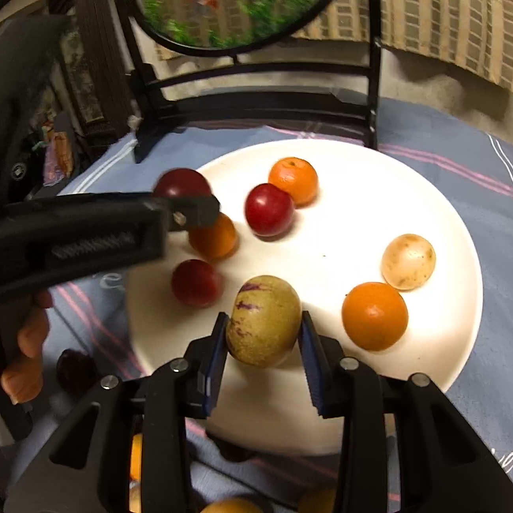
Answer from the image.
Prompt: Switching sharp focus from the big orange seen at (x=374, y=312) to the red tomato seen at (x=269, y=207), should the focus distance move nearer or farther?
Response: Farther.

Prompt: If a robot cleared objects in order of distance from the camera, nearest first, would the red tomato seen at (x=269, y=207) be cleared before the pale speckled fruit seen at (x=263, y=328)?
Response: No.

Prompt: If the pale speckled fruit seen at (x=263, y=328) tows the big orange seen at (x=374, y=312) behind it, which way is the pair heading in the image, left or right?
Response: Left.

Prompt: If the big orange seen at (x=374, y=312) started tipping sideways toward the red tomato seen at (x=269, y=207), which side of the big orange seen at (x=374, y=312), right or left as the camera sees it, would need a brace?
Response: Left.

